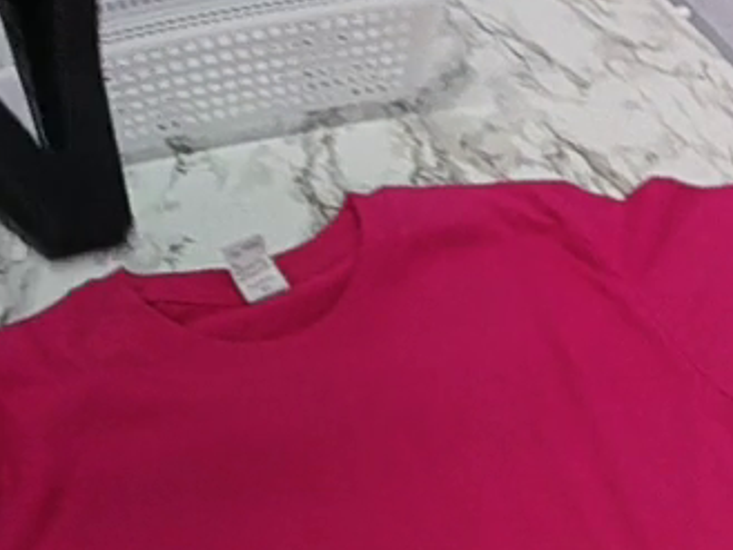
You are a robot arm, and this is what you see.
When you look at this picture and think about how far things are from the camera, which would you say is nearer, pixel x=567, y=332 or pixel x=52, y=212? Pixel x=52, y=212
i need the depth for pixel x=210, y=466 Approximately 36.2cm
Find the real distance, not the image one, between pixel x=52, y=212 and pixel x=567, y=332. Approximately 36.1cm
So how far is pixel x=477, y=379 from pixel x=393, y=248? Approximately 9.4cm
